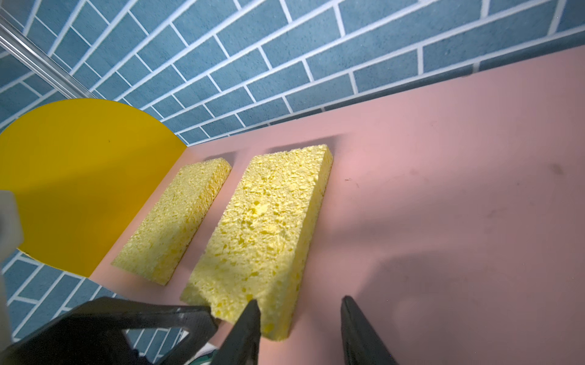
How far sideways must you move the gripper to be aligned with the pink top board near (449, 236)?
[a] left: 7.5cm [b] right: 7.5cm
b
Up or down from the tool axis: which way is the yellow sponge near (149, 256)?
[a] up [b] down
b
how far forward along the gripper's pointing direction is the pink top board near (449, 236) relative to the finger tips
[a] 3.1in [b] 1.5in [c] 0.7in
c
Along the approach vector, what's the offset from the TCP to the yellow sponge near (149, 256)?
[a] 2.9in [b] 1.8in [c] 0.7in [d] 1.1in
a
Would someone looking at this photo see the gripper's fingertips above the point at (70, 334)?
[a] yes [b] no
a
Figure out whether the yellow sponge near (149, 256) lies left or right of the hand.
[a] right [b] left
b
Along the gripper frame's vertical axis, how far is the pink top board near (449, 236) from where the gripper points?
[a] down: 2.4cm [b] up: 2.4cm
b
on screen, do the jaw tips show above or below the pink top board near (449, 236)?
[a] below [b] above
a
